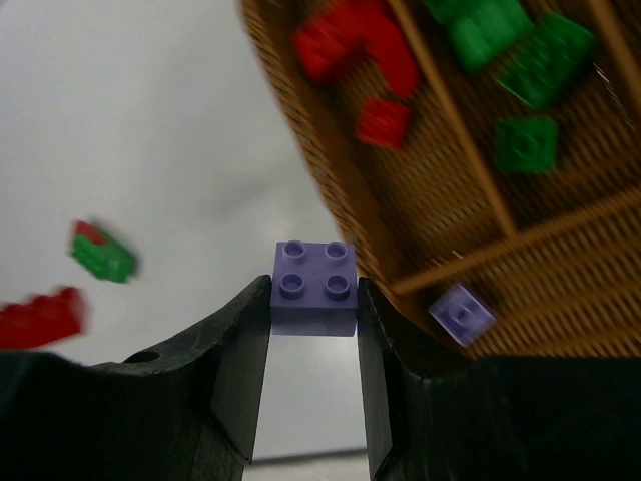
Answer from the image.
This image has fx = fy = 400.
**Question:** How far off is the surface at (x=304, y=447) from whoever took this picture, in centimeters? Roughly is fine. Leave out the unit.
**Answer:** 41

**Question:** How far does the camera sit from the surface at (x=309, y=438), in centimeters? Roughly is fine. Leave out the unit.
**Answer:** 41

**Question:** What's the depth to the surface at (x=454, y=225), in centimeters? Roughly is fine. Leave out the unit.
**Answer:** 30

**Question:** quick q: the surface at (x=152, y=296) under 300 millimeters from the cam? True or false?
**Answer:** False.

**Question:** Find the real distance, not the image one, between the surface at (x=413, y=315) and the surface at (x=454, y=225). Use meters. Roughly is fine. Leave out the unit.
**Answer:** 0.07

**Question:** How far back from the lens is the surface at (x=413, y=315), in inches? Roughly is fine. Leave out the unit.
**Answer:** 11

